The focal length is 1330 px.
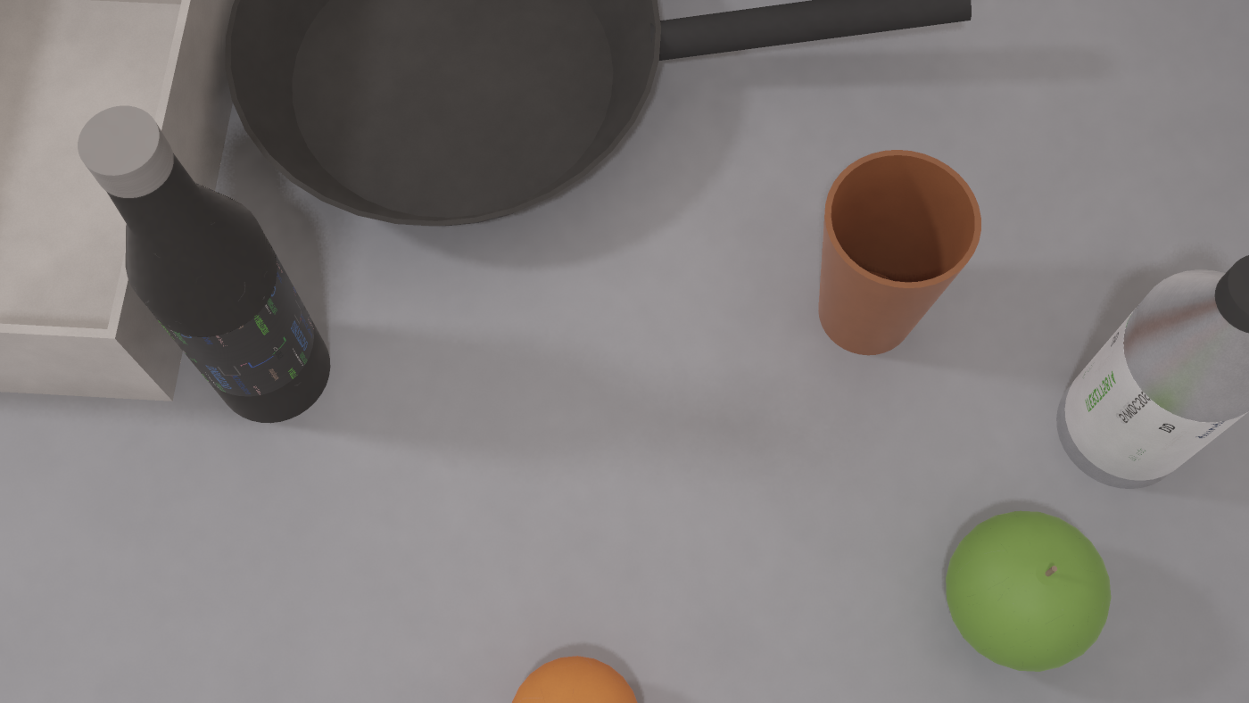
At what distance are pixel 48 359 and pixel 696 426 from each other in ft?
1.064

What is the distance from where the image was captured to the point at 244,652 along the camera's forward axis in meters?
0.650

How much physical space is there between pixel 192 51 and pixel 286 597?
0.289 m

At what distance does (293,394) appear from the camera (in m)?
0.674

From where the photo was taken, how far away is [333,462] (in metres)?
0.687

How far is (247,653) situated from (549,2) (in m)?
0.406

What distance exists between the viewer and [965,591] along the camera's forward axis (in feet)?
1.998

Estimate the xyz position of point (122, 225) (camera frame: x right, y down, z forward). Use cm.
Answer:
(-27.8, -7.0, 73.7)

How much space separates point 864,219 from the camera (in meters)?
0.677

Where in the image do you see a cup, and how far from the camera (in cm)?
(894,241), 69.2 cm

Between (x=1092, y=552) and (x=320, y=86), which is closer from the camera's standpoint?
(x=1092, y=552)

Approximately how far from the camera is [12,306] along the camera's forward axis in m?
0.718

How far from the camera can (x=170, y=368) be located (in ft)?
2.280

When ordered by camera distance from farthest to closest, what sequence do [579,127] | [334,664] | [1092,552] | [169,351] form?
1. [579,127]
2. [169,351]
3. [334,664]
4. [1092,552]

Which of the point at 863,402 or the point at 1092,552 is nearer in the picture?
the point at 1092,552

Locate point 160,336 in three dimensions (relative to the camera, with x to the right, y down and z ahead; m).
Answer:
(-0.236, -0.007, 0.678)

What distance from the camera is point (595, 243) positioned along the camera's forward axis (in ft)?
2.408

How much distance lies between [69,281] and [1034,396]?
0.521m
